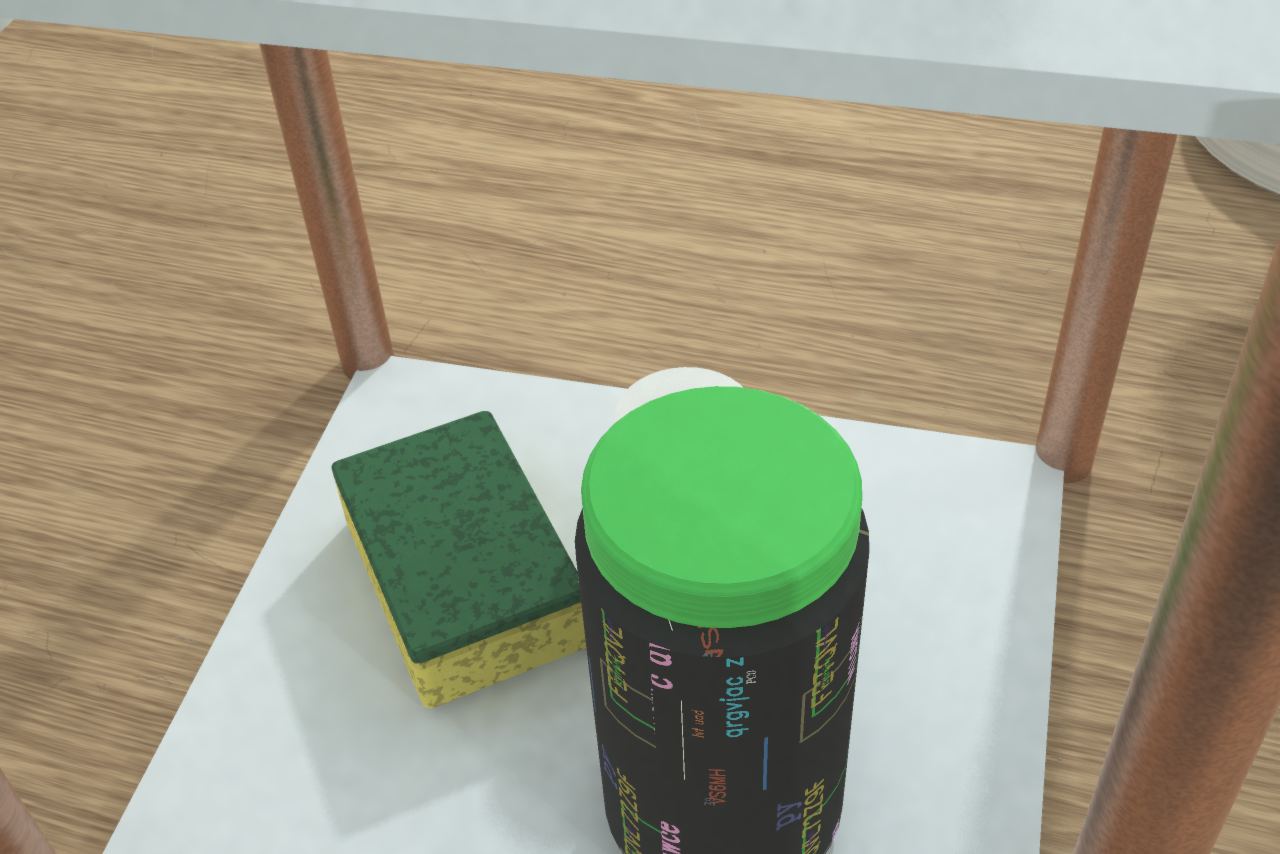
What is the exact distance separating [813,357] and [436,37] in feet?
1.357

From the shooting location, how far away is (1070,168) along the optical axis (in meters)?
0.653

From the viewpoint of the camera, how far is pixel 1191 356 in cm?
57.0

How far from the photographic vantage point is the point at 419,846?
43.6 centimetres

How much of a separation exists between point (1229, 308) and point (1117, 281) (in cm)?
15.0

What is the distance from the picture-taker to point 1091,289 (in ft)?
1.535

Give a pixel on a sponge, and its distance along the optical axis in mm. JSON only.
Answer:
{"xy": [461, 557], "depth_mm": 470}

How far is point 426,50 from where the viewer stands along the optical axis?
0.177 m

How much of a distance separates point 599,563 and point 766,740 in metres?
0.062

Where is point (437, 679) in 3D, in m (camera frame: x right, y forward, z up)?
(-0.061, 0.458, -0.076)

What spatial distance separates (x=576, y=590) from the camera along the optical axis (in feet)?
1.507

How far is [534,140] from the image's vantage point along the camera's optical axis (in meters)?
0.685

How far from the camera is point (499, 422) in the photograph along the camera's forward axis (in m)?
0.553

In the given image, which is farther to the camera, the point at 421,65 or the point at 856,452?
the point at 421,65

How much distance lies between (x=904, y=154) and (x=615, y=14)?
1.683 feet

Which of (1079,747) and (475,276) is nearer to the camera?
(1079,747)

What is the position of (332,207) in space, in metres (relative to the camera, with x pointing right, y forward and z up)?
(-0.106, 0.520, 0.075)
